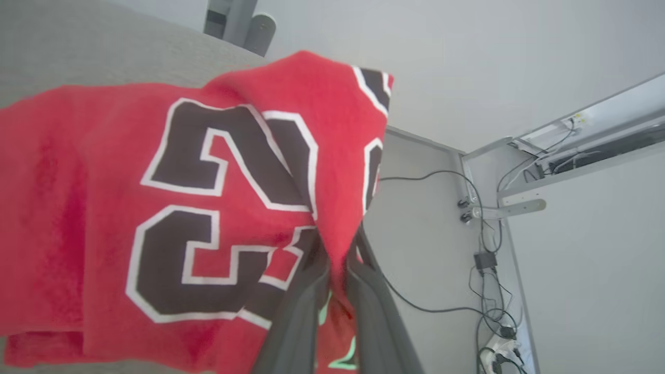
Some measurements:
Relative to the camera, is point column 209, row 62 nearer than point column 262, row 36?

yes

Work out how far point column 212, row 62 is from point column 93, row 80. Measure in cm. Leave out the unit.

11

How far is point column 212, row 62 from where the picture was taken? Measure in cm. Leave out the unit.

27

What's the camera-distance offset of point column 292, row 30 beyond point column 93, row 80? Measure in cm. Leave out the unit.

29

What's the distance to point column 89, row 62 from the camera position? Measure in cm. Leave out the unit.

20

